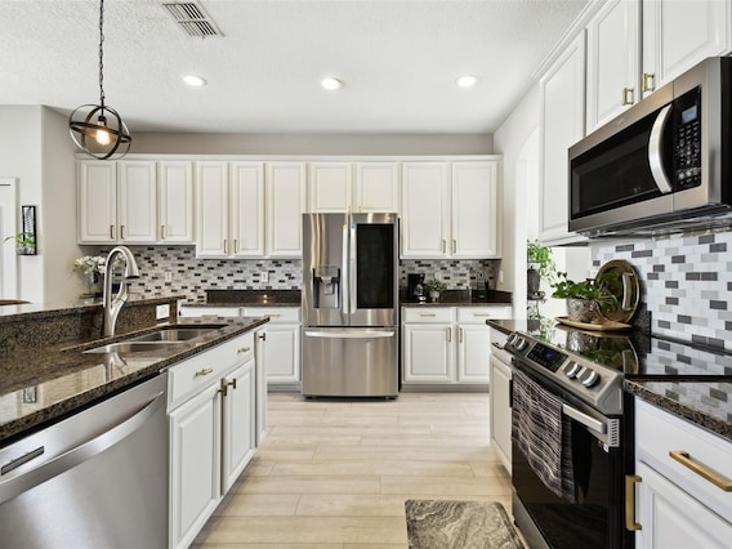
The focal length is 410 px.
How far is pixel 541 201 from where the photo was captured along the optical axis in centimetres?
248

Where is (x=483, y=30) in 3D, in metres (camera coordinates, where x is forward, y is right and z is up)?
(2.66, 0.77, 1.58)

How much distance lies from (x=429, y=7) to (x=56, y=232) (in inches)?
158

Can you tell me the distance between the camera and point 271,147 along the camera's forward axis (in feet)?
15.5

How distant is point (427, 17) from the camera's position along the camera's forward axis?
99.5 inches

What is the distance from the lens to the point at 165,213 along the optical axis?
4.38 meters

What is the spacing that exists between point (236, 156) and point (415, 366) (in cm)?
285

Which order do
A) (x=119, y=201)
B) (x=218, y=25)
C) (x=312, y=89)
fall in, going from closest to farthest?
(x=218, y=25)
(x=312, y=89)
(x=119, y=201)

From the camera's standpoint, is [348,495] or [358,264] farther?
[358,264]

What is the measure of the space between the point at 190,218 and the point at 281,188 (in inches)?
40.0

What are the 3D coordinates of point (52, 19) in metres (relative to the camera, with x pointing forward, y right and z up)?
(2.64, -1.98, 1.61)

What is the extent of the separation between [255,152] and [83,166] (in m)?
1.76

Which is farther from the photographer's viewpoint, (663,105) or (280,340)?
(280,340)

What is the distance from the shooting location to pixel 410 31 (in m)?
2.68

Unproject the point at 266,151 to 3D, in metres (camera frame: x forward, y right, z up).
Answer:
(4.71, -1.13, 1.40)

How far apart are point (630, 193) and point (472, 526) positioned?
1.61 meters

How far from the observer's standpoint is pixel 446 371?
4.06 meters

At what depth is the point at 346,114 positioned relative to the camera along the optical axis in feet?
13.4

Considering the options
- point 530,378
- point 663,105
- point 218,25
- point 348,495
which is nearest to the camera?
point 663,105

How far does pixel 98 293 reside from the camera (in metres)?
4.63

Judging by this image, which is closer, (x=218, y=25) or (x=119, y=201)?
(x=218, y=25)

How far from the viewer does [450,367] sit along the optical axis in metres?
4.06

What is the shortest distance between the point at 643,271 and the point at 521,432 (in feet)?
3.38
